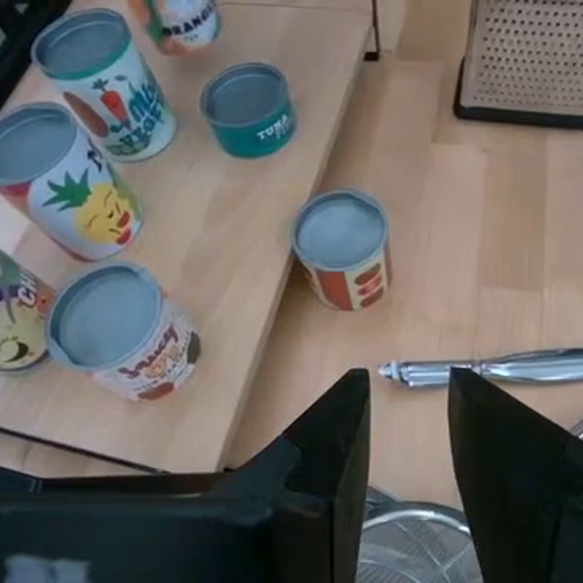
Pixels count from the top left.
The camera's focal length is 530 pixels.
The width of the teal tuna can @ (246, 110) is 61 mm.
The real-world distance between the pineapple can @ (62, 178) and the teal tuna can @ (246, 110) is approximately 138 mm.
Of the pineapple can @ (62, 178) and the teal tuna can @ (246, 110), the one sitting further away is the teal tuna can.
